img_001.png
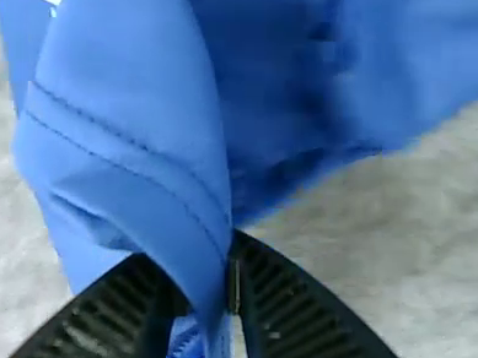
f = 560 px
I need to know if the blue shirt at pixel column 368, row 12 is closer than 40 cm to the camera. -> yes
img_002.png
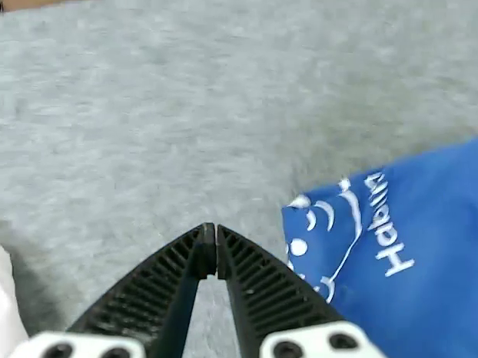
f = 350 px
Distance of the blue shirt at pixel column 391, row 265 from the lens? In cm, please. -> 23.4
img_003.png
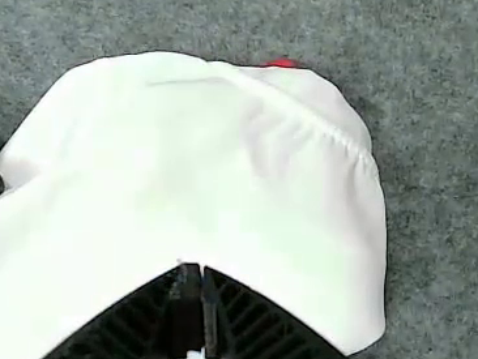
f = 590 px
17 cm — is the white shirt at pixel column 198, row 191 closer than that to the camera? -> no
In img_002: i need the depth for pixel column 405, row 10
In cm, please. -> 29.4
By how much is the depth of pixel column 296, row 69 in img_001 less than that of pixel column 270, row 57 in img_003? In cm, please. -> 7.8
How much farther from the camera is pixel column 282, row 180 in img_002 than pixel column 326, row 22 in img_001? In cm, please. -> 8.4
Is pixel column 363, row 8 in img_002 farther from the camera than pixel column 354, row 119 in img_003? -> yes
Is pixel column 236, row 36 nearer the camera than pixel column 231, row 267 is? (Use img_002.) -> no
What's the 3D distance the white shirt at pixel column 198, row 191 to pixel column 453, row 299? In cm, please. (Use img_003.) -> 12.1
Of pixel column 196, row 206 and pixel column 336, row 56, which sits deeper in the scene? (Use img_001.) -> pixel column 336, row 56
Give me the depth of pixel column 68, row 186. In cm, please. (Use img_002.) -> 26.9
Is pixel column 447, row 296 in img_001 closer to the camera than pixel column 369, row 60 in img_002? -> yes
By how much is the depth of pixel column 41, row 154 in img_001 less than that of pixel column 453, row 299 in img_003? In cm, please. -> 12.9
